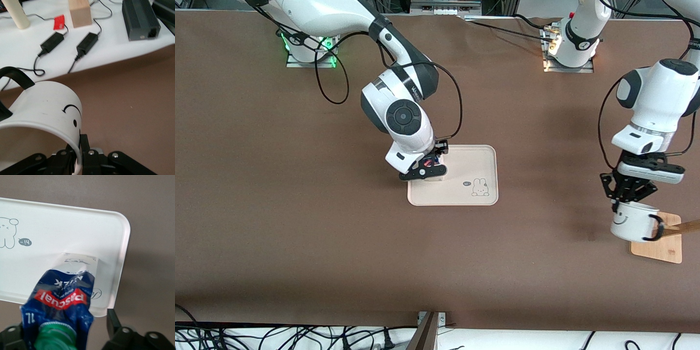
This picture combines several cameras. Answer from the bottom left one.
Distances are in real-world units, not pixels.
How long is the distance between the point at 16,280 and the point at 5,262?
0.149 ft

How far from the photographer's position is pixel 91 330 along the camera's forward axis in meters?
0.33

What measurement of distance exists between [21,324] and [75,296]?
5.2 cm

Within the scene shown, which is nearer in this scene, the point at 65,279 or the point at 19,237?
the point at 65,279

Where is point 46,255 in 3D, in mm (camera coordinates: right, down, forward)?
(-85, -16, 292)

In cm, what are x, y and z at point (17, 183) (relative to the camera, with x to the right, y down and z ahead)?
(-13.2, -14.9, 25.9)

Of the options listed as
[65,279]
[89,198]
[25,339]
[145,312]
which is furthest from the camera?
[145,312]

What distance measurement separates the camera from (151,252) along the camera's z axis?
10.81 inches

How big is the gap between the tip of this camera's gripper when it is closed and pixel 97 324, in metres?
0.19

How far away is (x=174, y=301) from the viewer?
0.30 meters

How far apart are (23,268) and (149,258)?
0.26 m

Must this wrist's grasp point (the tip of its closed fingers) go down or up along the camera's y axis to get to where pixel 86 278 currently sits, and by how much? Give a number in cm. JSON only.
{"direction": "up", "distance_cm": 4.3}

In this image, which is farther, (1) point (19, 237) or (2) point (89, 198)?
(1) point (19, 237)

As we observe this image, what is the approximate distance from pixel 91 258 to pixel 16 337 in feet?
0.63

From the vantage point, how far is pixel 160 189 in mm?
244

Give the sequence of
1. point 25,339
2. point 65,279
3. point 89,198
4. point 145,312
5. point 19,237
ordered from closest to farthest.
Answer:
point 25,339 < point 65,279 < point 89,198 < point 19,237 < point 145,312

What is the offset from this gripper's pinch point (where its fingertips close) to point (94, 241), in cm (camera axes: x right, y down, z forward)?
(2.8, -10.2, 11.3)

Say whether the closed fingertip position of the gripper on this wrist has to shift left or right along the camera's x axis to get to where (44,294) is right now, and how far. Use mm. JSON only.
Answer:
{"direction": "left", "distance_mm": 23}

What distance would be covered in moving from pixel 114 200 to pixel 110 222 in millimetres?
39

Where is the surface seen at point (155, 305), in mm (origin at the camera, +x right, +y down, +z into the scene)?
(146, 92, 304)

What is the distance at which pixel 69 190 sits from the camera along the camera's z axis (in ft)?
0.84

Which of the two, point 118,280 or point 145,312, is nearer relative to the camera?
point 118,280

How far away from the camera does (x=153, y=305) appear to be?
30.4 centimetres

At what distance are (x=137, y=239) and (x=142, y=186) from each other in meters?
0.09

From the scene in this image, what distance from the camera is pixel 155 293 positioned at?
297 millimetres

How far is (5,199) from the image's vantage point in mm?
263

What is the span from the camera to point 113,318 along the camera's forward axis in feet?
0.42
